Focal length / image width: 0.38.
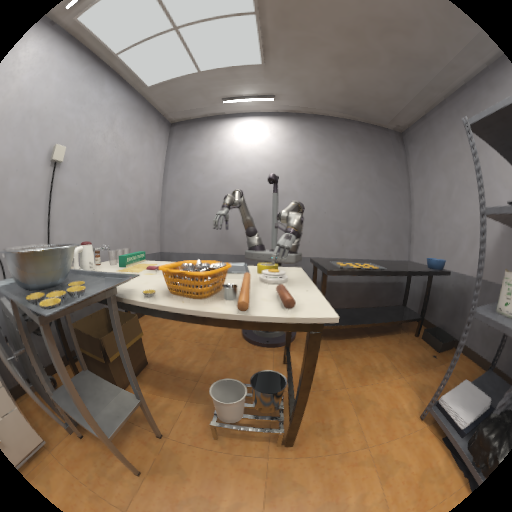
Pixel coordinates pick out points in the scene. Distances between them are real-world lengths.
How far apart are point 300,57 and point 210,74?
885mm

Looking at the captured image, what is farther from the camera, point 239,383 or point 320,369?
point 320,369

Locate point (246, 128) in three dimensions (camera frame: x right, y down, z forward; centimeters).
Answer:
(-12.0, -161.5, 208.0)

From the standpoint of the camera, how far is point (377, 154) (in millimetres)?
1944

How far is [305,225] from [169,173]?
1.878 metres

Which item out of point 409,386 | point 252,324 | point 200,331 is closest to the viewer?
point 252,324

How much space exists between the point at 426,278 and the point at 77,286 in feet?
9.381

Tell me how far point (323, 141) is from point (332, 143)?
0.118 meters

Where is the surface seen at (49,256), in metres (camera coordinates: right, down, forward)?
(-0.586, 0.001, 0.322)

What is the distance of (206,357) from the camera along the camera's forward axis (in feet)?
4.447

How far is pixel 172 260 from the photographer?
2356 millimetres

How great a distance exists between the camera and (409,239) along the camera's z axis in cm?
202.1

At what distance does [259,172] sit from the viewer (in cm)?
213.3

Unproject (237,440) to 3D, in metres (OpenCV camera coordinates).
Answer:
(-0.090, 0.895, 0.630)

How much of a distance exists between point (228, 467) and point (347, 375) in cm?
100.6

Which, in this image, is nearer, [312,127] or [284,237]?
[284,237]

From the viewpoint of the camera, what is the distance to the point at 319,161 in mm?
2047

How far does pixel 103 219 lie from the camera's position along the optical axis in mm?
1331

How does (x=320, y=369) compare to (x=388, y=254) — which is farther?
(x=388, y=254)

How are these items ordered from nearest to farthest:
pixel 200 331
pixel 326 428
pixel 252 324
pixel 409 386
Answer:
pixel 252 324 < pixel 326 428 < pixel 409 386 < pixel 200 331

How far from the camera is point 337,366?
122.3cm

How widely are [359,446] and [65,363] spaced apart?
6.470 feet

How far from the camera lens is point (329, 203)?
2.095 meters
